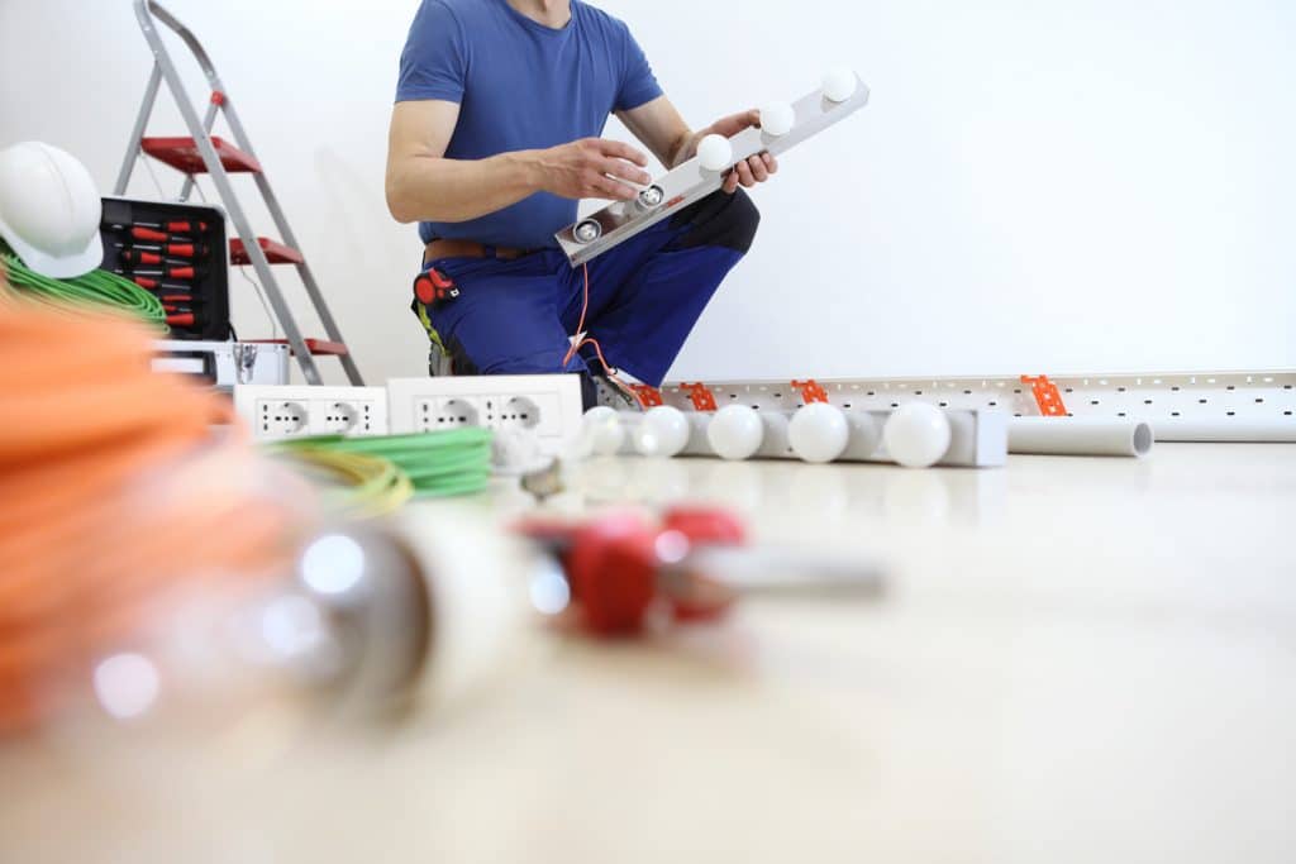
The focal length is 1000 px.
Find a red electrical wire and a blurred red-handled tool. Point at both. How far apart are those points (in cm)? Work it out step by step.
Red electrical wire: at (592, 340), depth ≈ 178.2 cm
Blurred red-handled tool: at (685, 569), depth ≈ 41.3 cm
Offset across the image ≈ 24.5 cm
Depth offset = 178.2 - 41.3 = 136.9 cm
Total distance = √(offset across the image² + depth offset²) = √(24.5² + 136.9²) = 139.1 cm
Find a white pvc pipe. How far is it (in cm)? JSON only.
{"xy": [1080, 437], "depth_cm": 110.2}
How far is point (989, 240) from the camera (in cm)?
186.3
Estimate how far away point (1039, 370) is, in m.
1.830
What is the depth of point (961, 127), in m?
1.874
